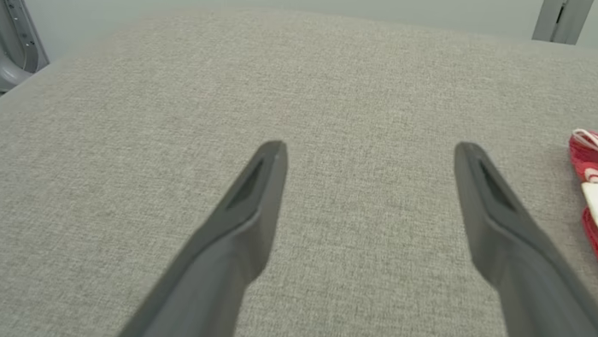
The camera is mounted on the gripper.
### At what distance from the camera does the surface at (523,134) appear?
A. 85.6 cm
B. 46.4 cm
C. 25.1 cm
C. 25.1 cm

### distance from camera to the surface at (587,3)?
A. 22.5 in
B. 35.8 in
A. 22.5 in

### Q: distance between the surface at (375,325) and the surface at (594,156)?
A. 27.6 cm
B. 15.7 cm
B. 15.7 cm

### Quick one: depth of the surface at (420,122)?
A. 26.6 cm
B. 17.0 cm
A. 26.6 cm

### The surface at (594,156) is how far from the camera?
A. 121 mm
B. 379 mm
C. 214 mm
C. 214 mm

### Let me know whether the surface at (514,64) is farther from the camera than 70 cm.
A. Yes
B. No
B. No

